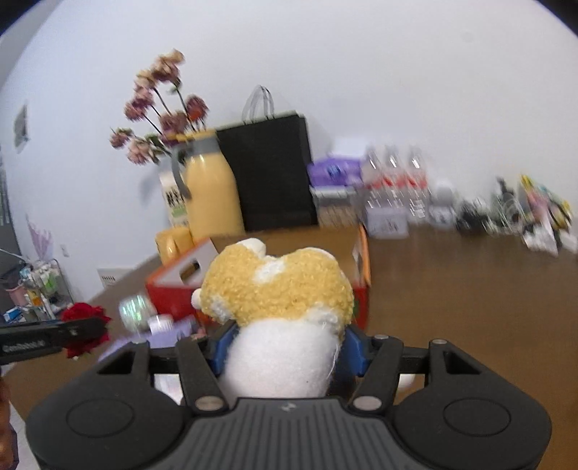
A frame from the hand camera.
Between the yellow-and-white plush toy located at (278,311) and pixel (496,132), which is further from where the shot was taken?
Pixel (496,132).
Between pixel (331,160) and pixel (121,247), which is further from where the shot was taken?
Pixel (121,247).
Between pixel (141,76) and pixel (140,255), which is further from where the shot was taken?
Pixel (140,255).
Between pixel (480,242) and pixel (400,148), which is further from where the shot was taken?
Pixel (400,148).
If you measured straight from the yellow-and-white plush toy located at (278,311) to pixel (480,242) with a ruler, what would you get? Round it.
Around 62 cm.
